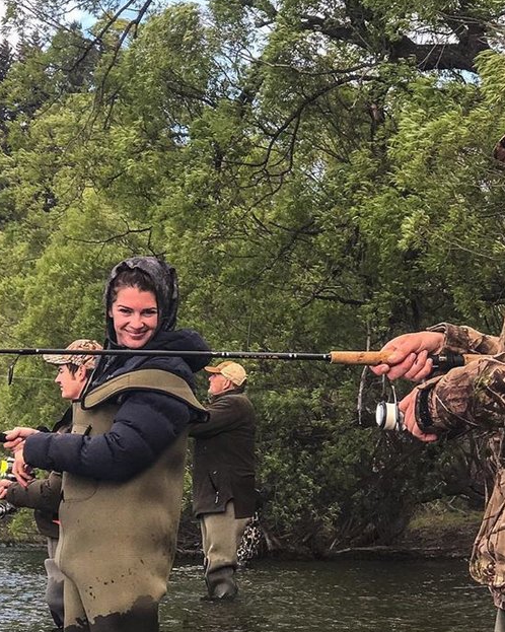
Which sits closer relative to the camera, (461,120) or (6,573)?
(461,120)

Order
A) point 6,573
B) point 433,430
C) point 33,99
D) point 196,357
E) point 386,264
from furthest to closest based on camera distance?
1. point 33,99
2. point 386,264
3. point 6,573
4. point 196,357
5. point 433,430

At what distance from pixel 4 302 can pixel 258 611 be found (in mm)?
26103

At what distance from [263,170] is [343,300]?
2.71m

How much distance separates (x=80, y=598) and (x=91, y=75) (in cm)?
2207

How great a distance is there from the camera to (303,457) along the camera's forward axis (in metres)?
27.0

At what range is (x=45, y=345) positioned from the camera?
33521 mm

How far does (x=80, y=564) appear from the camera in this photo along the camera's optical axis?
24.6 feet

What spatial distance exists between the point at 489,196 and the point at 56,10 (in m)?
12.6

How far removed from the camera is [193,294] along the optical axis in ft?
89.6

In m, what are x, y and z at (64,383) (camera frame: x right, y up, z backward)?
(-1.05, -0.38, -8.51)

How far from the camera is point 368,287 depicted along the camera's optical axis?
2613 centimetres

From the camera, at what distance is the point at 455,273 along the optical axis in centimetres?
2272

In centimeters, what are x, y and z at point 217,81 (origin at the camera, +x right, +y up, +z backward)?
(-58, 394, -2603)

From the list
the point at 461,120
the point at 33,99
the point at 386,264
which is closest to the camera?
the point at 461,120

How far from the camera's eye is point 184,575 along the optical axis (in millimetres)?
20046

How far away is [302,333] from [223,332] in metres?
1.50

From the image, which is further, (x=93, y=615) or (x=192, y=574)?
(x=192, y=574)

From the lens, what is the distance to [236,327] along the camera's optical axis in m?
27.8

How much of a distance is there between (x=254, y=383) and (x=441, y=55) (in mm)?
8609

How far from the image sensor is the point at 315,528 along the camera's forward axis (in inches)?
1079

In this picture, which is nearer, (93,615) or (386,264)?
(93,615)

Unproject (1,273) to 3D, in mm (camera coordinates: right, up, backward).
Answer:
(-6870, 1152, -42090)
